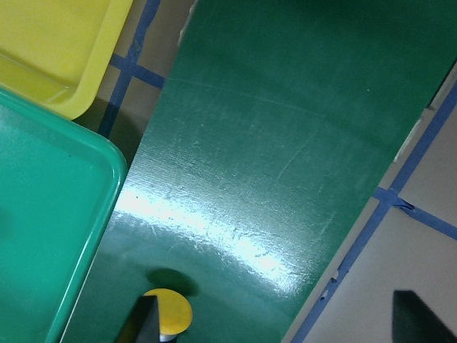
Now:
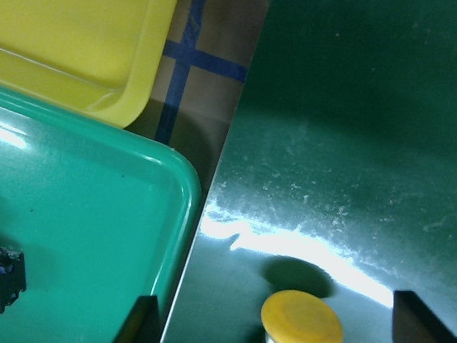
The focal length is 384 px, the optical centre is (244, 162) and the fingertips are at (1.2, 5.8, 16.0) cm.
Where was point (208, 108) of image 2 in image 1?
[142, 110]
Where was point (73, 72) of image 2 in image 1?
[39, 70]
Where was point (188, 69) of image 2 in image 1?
[129, 78]
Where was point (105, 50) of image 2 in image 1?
[66, 54]
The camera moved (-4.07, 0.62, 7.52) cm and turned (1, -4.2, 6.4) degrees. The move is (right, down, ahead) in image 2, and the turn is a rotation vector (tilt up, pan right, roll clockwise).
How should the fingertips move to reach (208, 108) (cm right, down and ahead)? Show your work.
Match in image 1: (142, 110)
Lens distortion: small
Without the rotation = (142, 110) rotated by (-1, 4.2, -6.4) degrees = (167, 128)
Shift in x = 167 - 208 = -41 px
Pixels from centre = 167 - 244 = -77 px
Depth = (focal length * move right - pixels from centre * move ahead) / shift = (384 * (-4.07) - (-77) * 7.52) / (-41) = (-1562.88 - (-579.04)) / (-41) = -983.84 / (-41) = 24.0 cm
Right of the camera = (x - centre x) * depth / focal length = (208 - 244) * 24.0 / 384 = -2.2 cm
Down from the camera = (y - centre y) * depth / focal length = (108 - 162) * 24.0 / 384 = -3.4 cm
Offset = (right, down, depth) - fingertips = (-2.2, -3.4, 24.0) - (1.2, 5.8, 16.0) = (-3.4, -9.2, 8.0) cm
Between the fingers? no
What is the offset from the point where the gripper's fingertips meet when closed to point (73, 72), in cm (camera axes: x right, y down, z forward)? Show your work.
Match in image 1: (39, 70)
Lens distortion: small
Without the rotation = (39, 70) rotated by (-1, 4.2, -6.4) degrees = (66, 101)
Shift in y = 101 - 72 = 29 px
Pixels from centre = 101 - 162 = -61 px
Depth = (focal length * move down - pixels from centre * move ahead) / shift = (384 * 0.62 - (-61) * 7.52) / 29 = (238.08 - (-458.72)) / 29 = 696.8 / 29 = 24.0 cm
Right of the camera = (x - centre x) * depth / focal length = (73 - 244) * 24.0 / 384 = -10.7 cm
Down from the camera = (y - centre y) * depth / focal length = (72 - 162) * 24.0 / 384 = -5.6 cm
Offset = (right, down, depth) - fingertips = (-10.7, -5.6, 24.0) - (1.2, 5.8, 16.0) = (-11.9, -11.4, 8.0) cm
Between the fingers? no
